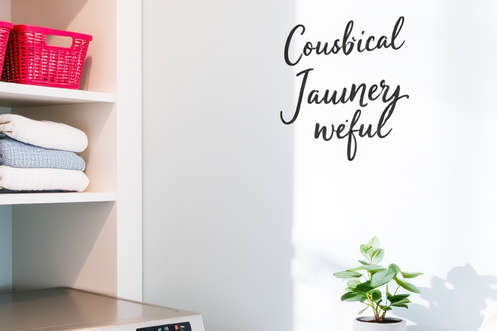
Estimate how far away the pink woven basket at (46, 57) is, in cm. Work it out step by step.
Edges: (6, 49), (84, 62)
Physical size ≈ 23.6 cm
Size in the image = sqrt((84 - 6)^2 + (62 - 49)^2) = 79 px
Focal length ≈ 810 px
Depth = focal length * physical size / size in the image = 810 * 23.6 / 79 = 242.0 cm
